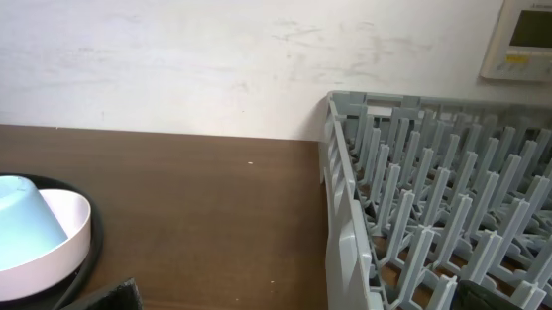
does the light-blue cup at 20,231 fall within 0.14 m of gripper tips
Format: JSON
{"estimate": false}
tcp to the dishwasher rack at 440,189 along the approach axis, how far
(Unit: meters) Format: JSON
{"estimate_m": 0.257}
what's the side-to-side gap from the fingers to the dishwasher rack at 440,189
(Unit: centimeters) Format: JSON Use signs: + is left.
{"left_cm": -16.8}
